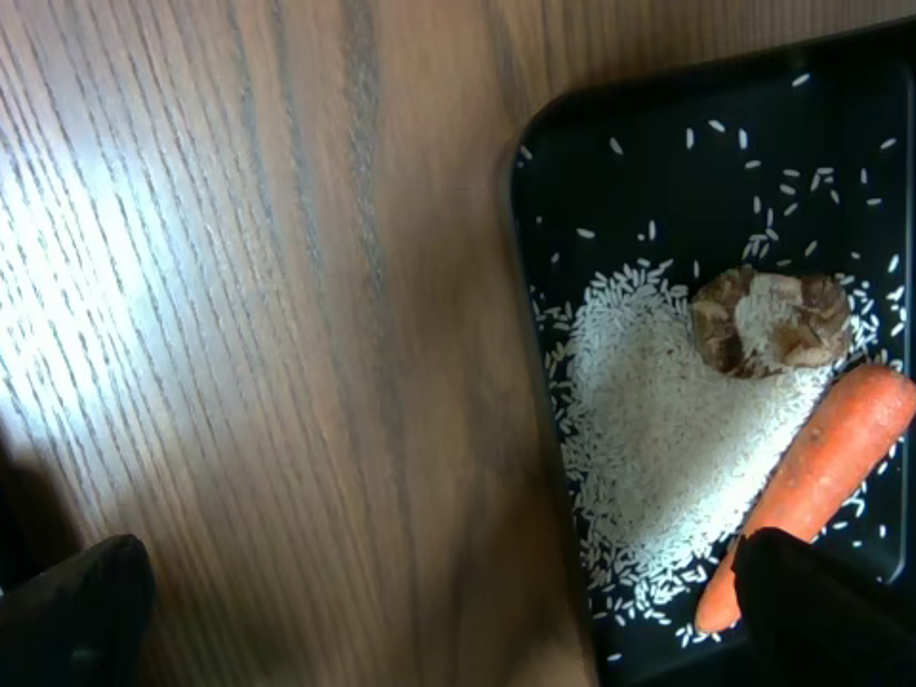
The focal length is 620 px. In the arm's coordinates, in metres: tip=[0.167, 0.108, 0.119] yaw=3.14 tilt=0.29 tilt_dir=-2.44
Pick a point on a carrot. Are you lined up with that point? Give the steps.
Carrot: at (857, 422)
Where the gripper would land: (359, 342)
Offset right in the picture ~ 0.190 m
Offset up in the picture ~ -0.035 m
Picture right, in the arm's axes = (cos(yaw), sin(yaw)) = (cos(3.14), sin(3.14)) = (-1.000, 0.002)
Picture up, in the arm's axes = (-sin(yaw), cos(yaw)) = (-0.002, -1.000)
Move = offset right * picture right + offset up * picture up = 0.190 * (-1.000, 0.002) + (-0.035) * (-0.002, -1.000) = (-0.190, 0.035) m
Goal = tip + move = (0.167, 0.108) + (-0.190, 0.035) = (-0.023, 0.143) m
Distance to move = sqrt((-0.190)**2 + 0.035**2) = 0.193 m
Lined up (within 0.02 m)? 0.193 >= 0.02, so no
